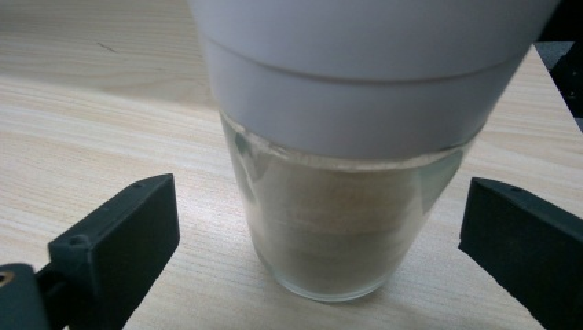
**Which of these two is further from the camera: the surface at [329, 116], the surface at [158, 172]?**
surface at [158, 172]

**From where this photo was taken, how far away is the surface at [66, 26] in cm? A rough figure will do.**
25

**Would you say the surface at [542, 249] lies more than 10 centimetres from where the camera is?**
no

